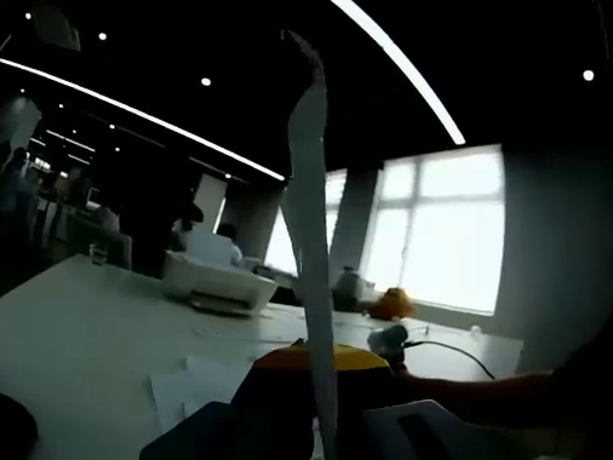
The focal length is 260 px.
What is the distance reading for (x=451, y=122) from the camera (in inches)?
76.68

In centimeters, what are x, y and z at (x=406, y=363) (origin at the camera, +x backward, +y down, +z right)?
(-67.2, 41.8, 30.6)

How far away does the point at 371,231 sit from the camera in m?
3.298

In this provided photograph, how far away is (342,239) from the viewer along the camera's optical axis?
3656 mm

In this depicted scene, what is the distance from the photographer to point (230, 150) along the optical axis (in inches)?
166.59

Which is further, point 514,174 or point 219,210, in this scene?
point 219,210

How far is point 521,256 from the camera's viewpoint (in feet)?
5.494

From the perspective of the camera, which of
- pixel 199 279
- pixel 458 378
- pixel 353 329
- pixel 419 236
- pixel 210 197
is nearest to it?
pixel 458 378

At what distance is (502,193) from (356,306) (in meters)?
1.925

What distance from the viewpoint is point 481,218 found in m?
2.136

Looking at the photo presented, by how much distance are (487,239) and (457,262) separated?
1.299 ft

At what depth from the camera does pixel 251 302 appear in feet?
3.157

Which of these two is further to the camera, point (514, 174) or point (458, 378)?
point (514, 174)

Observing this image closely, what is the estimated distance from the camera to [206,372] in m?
0.366

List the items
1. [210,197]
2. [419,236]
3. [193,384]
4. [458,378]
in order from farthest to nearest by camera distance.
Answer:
[210,197] > [419,236] > [458,378] > [193,384]

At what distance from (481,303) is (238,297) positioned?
2.146 metres

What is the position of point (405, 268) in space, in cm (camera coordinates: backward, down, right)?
(-272.1, 43.6, 111.4)

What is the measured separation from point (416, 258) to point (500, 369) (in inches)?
84.36

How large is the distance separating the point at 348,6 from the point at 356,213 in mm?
2749

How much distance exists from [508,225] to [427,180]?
1.210 meters

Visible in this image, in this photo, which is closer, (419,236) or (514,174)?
(514,174)

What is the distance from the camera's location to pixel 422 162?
298.2cm

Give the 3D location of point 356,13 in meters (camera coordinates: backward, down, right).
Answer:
(-1.184, -1.393, 0.311)
